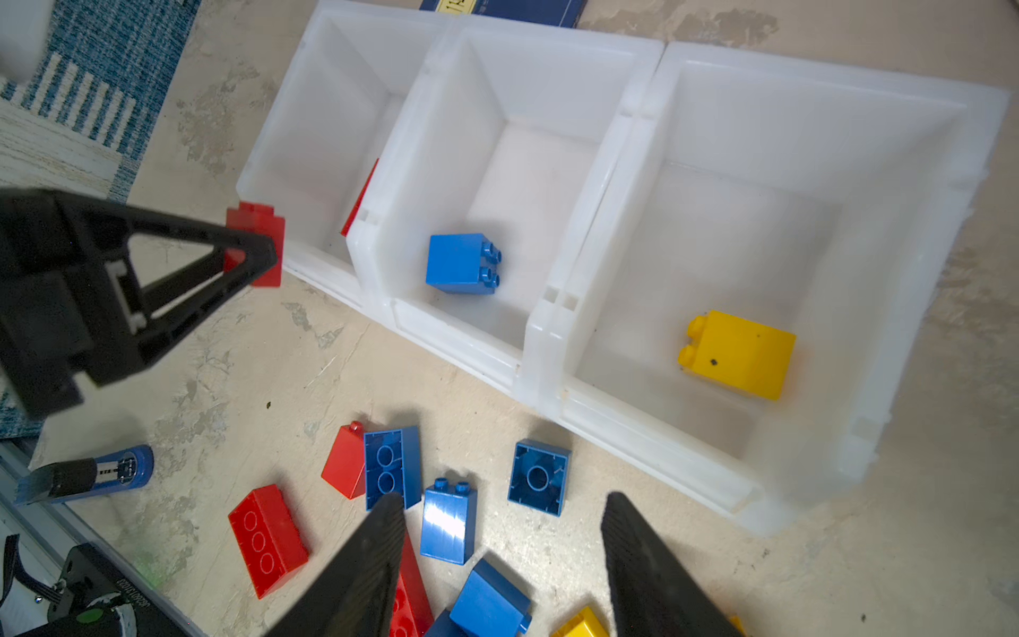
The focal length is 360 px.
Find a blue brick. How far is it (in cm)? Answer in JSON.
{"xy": [390, 447], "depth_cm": 24.6}
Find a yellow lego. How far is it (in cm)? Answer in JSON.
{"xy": [737, 352], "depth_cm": 17.8}
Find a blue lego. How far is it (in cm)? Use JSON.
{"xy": [465, 259], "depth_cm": 23.3}
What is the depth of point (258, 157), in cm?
25.0
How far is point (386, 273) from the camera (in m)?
0.221
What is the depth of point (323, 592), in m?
0.063
